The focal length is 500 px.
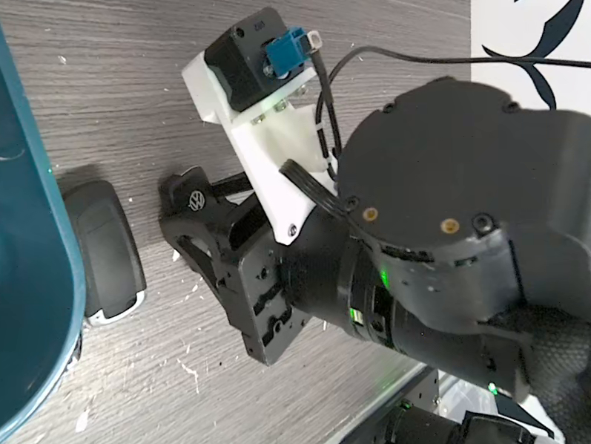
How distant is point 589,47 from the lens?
26.69 inches

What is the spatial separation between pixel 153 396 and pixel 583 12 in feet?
2.206

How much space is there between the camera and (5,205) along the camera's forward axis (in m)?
0.201

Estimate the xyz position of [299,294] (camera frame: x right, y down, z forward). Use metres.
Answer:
(0.000, 0.031, 0.239)

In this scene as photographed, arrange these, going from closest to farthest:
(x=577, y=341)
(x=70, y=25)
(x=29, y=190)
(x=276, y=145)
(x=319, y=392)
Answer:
(x=577, y=341) → (x=29, y=190) → (x=276, y=145) → (x=70, y=25) → (x=319, y=392)

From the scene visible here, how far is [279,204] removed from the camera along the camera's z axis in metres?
0.223

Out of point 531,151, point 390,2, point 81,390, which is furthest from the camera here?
point 390,2

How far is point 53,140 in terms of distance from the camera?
24.5 centimetres

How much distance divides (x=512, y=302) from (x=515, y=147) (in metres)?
0.051

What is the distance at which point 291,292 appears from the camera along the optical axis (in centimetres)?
24.2

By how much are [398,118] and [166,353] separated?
230 mm

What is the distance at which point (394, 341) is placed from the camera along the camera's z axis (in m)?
0.217

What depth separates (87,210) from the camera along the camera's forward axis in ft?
0.819

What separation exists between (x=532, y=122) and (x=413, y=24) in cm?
48.0

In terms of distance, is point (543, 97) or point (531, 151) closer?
point (531, 151)

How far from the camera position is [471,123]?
0.475ft

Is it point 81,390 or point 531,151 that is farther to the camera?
point 81,390

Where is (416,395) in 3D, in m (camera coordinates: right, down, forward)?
(0.129, 0.177, 0.593)

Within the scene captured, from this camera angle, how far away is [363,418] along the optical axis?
529mm

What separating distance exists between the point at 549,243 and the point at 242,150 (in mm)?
121

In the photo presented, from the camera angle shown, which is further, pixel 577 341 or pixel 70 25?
pixel 70 25

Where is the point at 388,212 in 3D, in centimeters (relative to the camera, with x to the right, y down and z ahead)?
(2.5, -0.3, 14.4)

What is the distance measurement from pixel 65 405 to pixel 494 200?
0.794 ft
